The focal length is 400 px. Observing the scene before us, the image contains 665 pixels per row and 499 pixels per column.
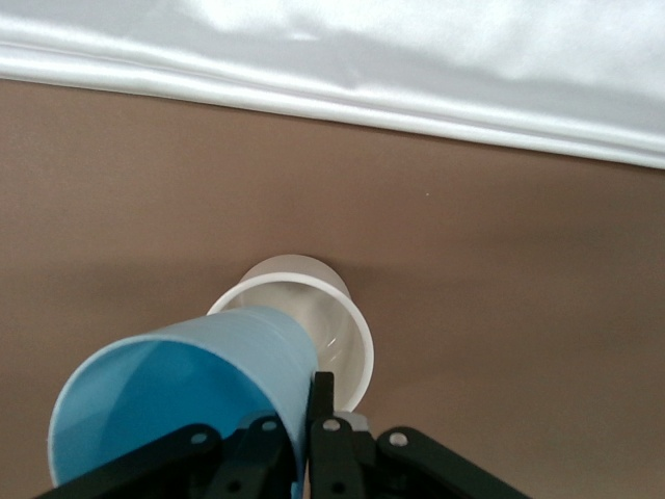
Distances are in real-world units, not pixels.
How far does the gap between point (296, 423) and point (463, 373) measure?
22.6 centimetres

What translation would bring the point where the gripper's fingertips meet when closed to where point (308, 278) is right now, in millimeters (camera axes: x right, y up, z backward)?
(-4, 50, -44)

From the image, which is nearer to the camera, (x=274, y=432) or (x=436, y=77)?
(x=274, y=432)

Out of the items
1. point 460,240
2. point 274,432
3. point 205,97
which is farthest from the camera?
point 460,240

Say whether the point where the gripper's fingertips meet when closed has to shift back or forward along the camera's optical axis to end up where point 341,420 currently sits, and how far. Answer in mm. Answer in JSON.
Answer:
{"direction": "back", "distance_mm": 43}

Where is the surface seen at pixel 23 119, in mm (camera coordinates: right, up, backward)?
(-206, 89, -263)

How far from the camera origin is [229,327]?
13.7 cm

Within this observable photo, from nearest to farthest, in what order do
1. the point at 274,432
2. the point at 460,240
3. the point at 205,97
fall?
the point at 274,432, the point at 205,97, the point at 460,240

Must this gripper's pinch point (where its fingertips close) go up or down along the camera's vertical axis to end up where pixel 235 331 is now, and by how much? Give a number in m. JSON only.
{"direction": "up", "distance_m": 0.036}

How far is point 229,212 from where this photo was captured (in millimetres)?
280

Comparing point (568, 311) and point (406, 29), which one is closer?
point (406, 29)

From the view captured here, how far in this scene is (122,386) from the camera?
147mm

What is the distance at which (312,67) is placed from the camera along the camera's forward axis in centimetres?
26.1

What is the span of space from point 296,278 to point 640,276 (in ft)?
0.887

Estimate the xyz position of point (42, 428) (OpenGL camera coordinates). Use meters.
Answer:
(-0.221, -0.132, -0.300)

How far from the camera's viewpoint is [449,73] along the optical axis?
10.53 inches

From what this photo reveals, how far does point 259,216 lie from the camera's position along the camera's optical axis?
282 millimetres

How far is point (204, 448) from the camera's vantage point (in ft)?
0.349

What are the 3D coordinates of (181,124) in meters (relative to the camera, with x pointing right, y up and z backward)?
(-0.104, 0.087, -0.269)

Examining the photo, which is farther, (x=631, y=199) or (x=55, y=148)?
(x=631, y=199)

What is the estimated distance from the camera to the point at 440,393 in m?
0.312

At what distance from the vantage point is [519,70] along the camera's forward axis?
0.270 meters

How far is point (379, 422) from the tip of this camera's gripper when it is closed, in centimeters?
17.1

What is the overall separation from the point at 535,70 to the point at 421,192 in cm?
11.2

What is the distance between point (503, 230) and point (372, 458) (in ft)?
0.745

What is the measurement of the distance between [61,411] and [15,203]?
21.9cm

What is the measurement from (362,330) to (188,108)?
185 millimetres
